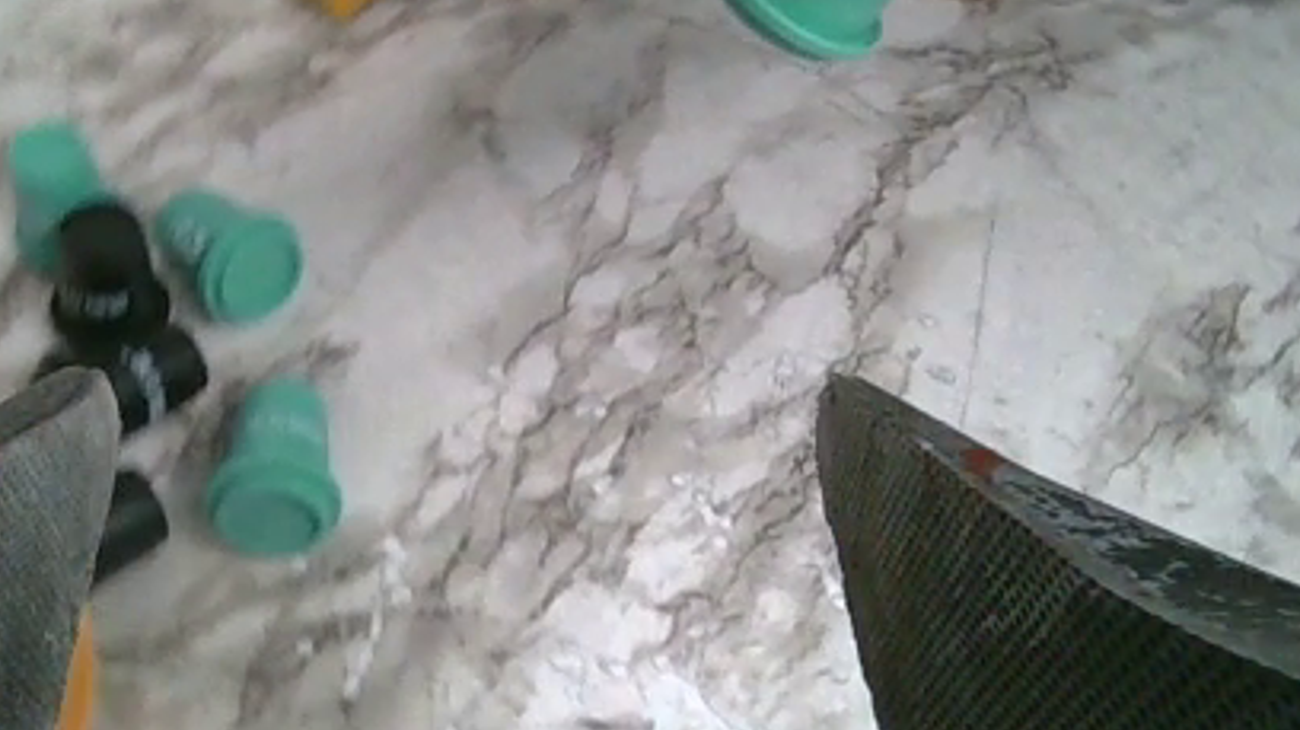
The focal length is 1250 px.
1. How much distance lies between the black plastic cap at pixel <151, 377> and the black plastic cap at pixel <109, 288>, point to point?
They're about 0.032 m apart.
